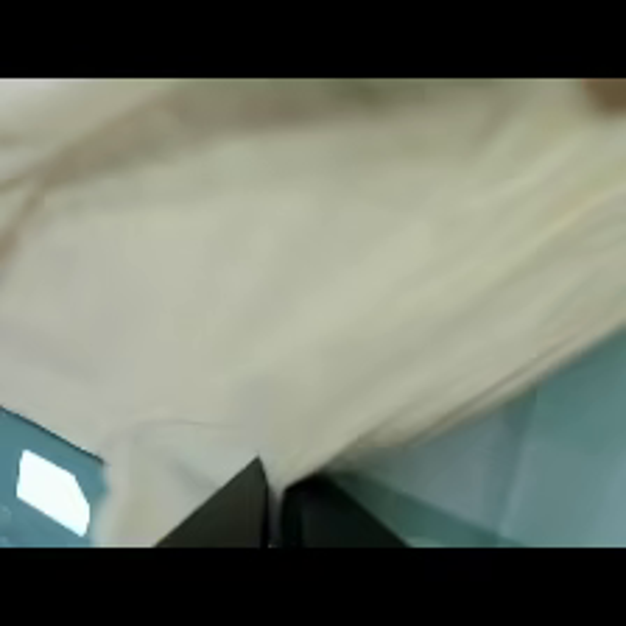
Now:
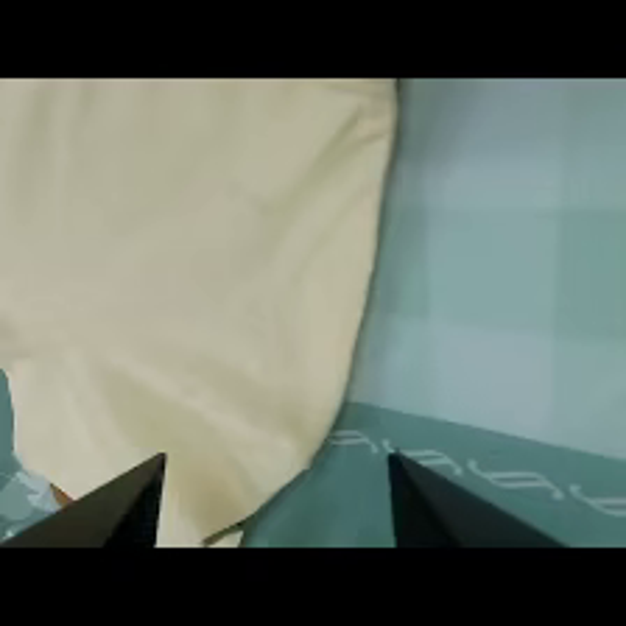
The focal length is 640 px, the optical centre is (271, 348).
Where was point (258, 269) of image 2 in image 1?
out of view
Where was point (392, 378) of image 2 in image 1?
out of view
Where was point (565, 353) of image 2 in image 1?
out of view
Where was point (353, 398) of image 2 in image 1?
out of view
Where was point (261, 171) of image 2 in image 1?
out of view
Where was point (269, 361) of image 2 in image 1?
out of view
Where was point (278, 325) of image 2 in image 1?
out of view
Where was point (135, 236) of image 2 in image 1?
out of view
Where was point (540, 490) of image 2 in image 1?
out of view
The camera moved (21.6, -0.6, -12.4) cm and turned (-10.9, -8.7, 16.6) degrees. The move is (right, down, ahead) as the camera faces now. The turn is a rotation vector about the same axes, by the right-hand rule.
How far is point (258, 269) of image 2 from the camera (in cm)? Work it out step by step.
Same point in image 1: out of view, so can't triangulate
Depth by eye ≈ 25.5 cm
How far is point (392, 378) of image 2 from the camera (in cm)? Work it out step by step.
Same point in image 1: out of view, so can't triangulate
Depth by eye ≈ 24.5 cm
